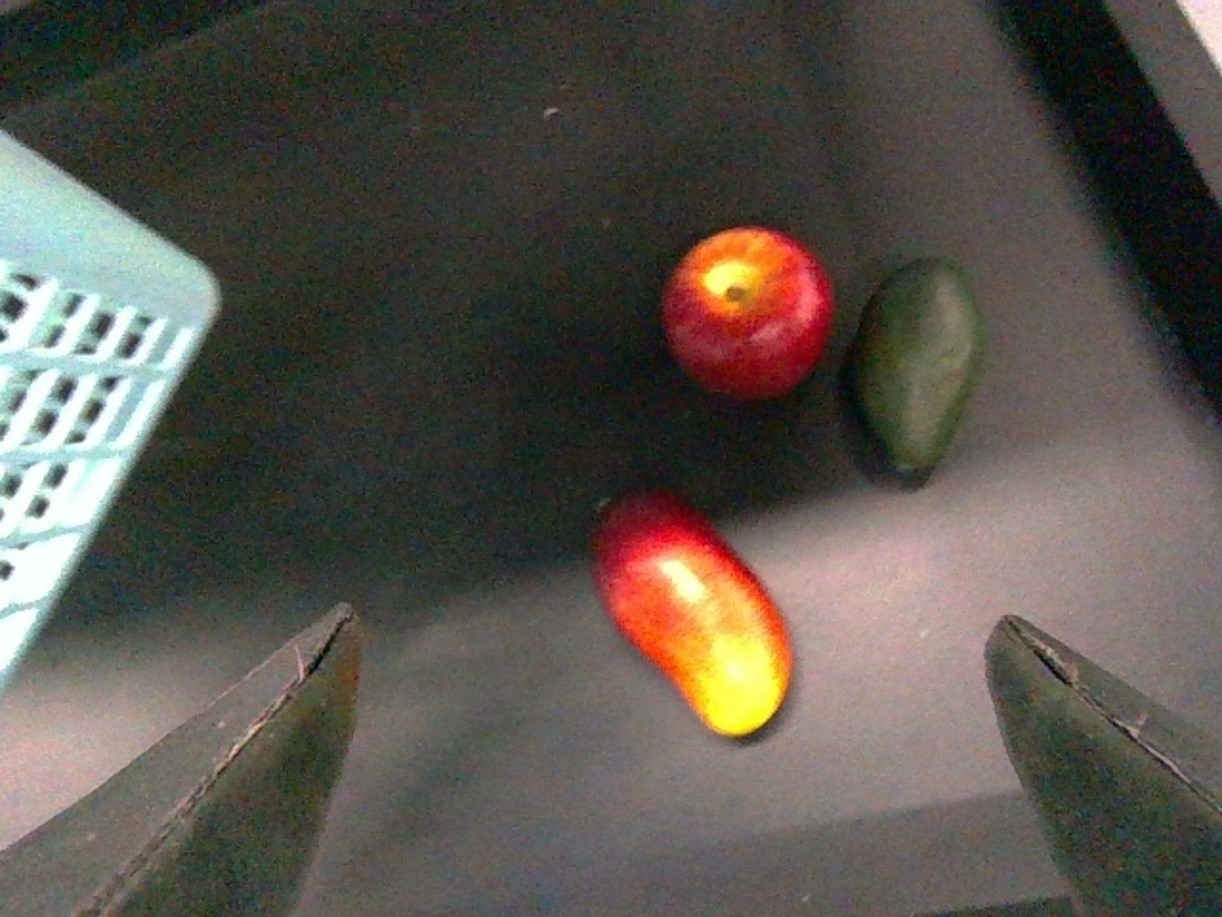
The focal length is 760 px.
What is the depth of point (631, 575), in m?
0.34
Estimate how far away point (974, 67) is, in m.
0.42
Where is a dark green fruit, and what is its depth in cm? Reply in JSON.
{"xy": [917, 362], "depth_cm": 33.7}
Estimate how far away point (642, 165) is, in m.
0.46
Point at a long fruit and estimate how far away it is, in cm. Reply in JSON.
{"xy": [694, 610], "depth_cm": 33.3}
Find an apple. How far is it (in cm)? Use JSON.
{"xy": [749, 314], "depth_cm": 34.5}
